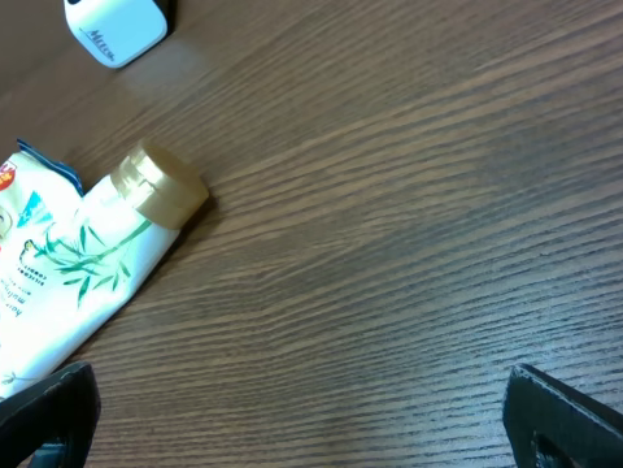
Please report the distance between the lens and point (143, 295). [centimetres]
24.4 centimetres

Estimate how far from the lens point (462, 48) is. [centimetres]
21.0 centimetres

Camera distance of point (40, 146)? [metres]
0.443 metres

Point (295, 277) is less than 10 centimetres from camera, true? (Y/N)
N

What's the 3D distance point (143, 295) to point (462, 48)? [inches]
8.6 inches

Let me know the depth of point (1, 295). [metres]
0.233 metres

